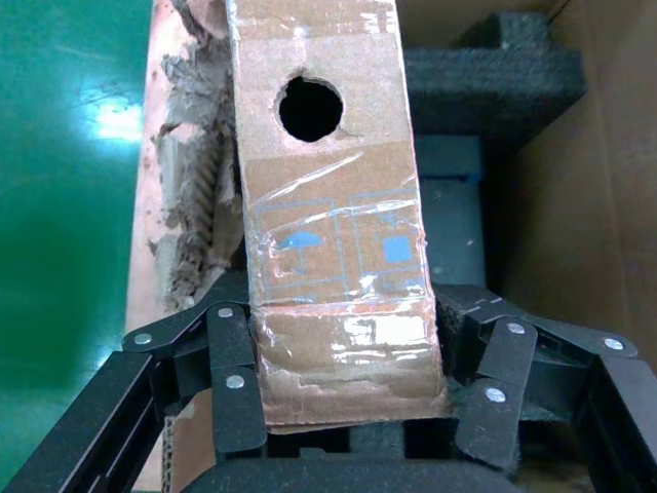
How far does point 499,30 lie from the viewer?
0.393 meters

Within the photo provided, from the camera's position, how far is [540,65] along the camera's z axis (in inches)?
14.16

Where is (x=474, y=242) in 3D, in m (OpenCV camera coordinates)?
(0.139, -0.003, 0.435)

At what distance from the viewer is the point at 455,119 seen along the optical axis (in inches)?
15.41

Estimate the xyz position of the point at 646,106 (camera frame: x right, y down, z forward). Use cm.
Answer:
(21.0, -9.3, 30.8)

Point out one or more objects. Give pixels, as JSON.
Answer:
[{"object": "taped box", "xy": [332, 236]}]

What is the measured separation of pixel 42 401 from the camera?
0.396m

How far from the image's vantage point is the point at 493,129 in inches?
16.02

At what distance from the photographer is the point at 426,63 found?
0.353m

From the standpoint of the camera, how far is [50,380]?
0.399 metres

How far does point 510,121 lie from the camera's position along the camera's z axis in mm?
395
